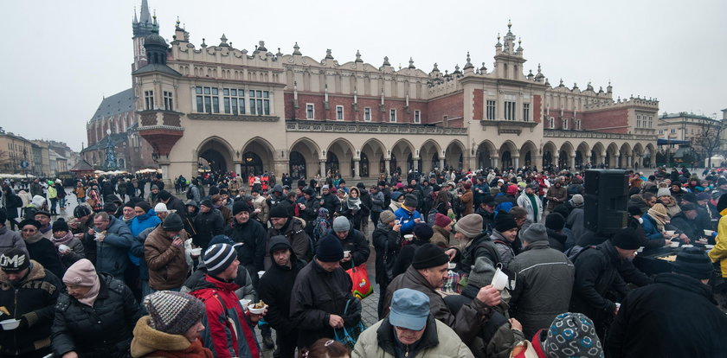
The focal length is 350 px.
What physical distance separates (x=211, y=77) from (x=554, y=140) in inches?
1318

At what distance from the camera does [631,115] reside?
4259 centimetres

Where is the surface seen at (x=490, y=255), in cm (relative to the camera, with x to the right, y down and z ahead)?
(122, 74, 336)

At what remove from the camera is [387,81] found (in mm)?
34062

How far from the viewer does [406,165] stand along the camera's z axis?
3341 cm

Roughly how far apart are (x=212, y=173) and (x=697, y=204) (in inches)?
934

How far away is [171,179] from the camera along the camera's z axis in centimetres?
2248

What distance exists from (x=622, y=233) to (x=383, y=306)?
7.90 feet

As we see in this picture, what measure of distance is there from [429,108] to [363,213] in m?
30.0

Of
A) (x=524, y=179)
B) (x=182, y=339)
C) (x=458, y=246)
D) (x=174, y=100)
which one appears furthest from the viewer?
(x=174, y=100)

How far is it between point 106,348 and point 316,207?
5117mm

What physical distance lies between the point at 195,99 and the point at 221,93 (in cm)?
176

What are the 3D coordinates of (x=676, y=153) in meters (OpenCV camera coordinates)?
(29.37, -2.40, 32.66)

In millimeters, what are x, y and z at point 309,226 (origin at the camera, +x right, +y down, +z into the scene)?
(-1113, 970, 7156)

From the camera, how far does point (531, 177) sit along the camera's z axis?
14.8 meters

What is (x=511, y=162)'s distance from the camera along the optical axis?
36781 millimetres

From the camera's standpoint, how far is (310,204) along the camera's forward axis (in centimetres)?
778

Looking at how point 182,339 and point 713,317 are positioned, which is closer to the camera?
point 182,339

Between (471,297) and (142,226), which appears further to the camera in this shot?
(142,226)

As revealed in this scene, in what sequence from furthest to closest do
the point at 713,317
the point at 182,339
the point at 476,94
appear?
the point at 476,94
the point at 713,317
the point at 182,339

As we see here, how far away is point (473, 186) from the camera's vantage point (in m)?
11.6

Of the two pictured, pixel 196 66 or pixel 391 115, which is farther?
pixel 391 115

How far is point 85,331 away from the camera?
2.70 meters
